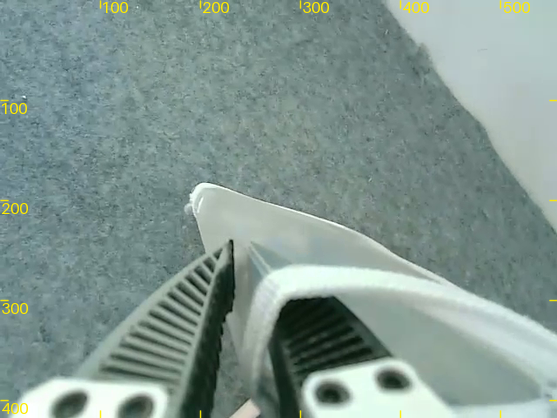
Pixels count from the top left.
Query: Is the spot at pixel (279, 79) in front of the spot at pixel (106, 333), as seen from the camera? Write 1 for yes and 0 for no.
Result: 0
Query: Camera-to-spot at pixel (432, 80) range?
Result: The distance from the camera to the spot at pixel (432, 80) is 0.415 meters.
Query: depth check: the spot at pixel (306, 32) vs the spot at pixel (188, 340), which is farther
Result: Seen from the camera, of the spot at pixel (306, 32) and the spot at pixel (188, 340) the further one is the spot at pixel (306, 32).
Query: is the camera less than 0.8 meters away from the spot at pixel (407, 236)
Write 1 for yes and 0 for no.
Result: 1
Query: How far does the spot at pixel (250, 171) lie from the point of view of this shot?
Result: In camera coordinates, the spot at pixel (250, 171) has a depth of 0.319 meters.
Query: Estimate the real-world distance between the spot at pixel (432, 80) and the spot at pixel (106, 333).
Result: The spot at pixel (432, 80) and the spot at pixel (106, 333) sit about 0.386 meters from each other.
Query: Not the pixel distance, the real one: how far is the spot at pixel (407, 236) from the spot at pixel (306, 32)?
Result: A string stretched from the spot at pixel (407, 236) to the spot at pixel (306, 32) would measure 0.226 meters.
